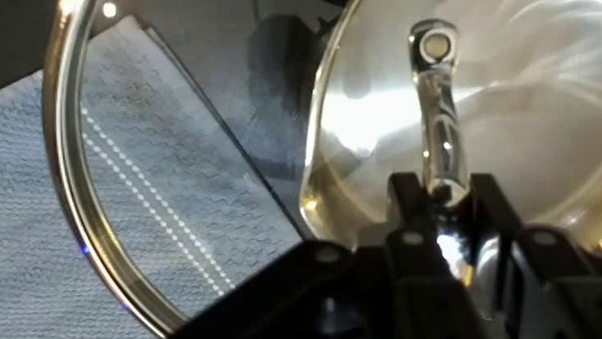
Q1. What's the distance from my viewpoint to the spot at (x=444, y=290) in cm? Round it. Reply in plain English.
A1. I'd say 10 centimeters.

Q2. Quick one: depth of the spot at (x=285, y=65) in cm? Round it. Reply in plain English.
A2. 35 centimeters, roughly.

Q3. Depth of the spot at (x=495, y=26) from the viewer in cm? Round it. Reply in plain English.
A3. That's 35 centimeters.

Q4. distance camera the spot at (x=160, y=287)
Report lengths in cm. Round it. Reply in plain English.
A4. About 39 centimeters from the camera.

